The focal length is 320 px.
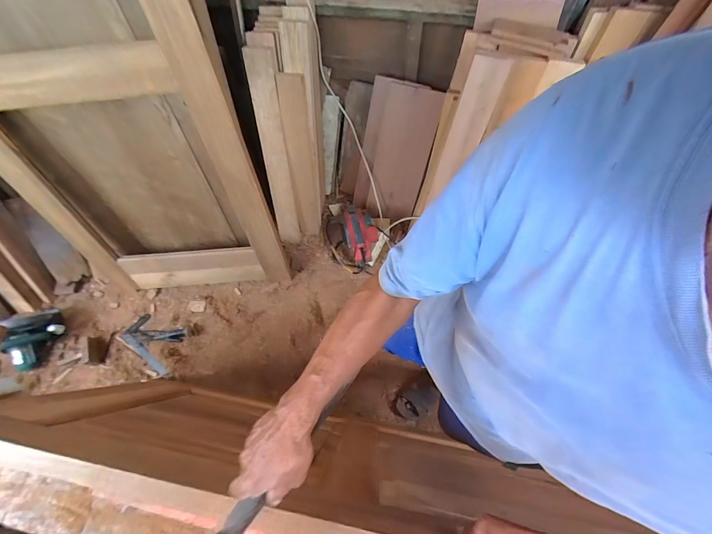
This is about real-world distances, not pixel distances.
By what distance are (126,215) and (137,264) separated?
19.9 cm

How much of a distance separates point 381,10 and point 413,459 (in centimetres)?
144.9

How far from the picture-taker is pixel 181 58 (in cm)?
80.0

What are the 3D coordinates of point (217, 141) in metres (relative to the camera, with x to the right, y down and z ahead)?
(-0.419, -0.378, 0.969)

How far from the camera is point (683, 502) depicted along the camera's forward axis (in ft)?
0.66

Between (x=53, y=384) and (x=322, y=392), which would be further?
(x=53, y=384)

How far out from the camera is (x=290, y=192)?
139.1 centimetres

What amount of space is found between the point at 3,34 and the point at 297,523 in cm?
132.2

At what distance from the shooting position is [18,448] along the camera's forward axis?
548mm

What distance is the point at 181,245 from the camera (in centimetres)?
142.8

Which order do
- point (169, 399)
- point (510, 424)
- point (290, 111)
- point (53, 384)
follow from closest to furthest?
1. point (510, 424)
2. point (169, 399)
3. point (290, 111)
4. point (53, 384)

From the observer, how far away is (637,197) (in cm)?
17.4

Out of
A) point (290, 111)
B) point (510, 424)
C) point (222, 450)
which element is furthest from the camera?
point (290, 111)

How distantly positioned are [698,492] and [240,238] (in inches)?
56.58

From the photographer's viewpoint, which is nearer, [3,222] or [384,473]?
[384,473]

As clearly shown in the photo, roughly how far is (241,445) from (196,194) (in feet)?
3.08

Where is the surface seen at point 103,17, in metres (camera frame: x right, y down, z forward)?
(-0.643, -0.634, 0.817)

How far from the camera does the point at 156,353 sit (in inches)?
54.03

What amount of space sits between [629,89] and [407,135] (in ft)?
4.36

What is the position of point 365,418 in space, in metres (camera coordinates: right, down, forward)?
(0.037, 0.582, 1.235)

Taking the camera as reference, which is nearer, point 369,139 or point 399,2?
point 399,2

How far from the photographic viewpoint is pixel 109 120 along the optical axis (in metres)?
1.02

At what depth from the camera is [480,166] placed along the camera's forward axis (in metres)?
0.26
